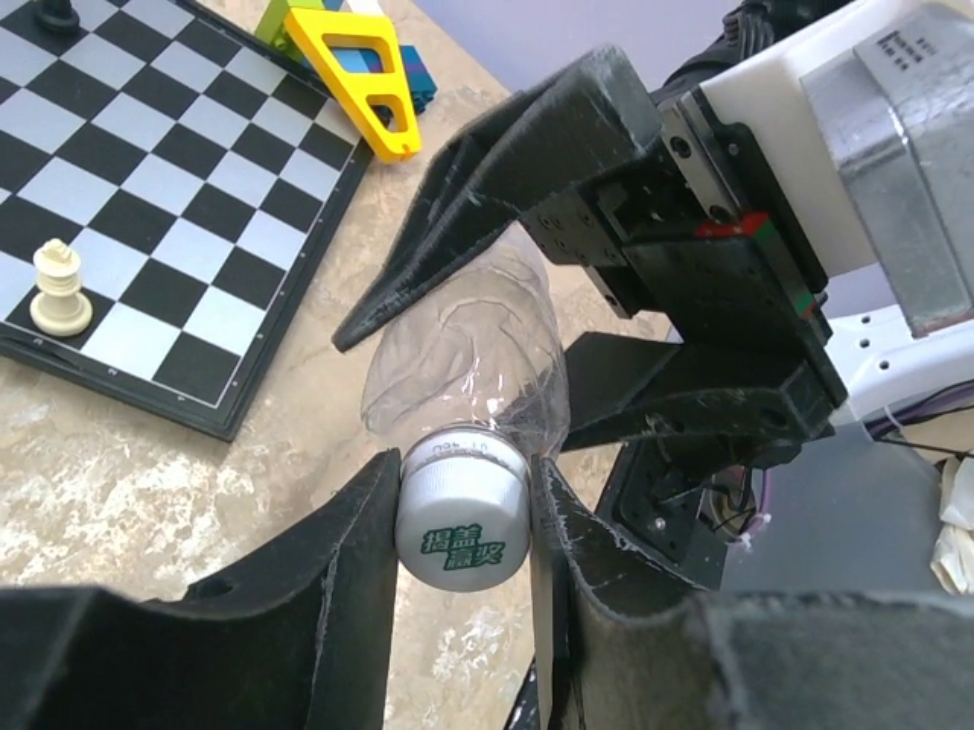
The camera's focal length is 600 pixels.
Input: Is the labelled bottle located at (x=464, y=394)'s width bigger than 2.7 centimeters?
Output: Yes
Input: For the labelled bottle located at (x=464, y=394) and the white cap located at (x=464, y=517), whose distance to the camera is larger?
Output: The labelled bottle
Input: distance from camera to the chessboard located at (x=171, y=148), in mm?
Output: 381 millimeters
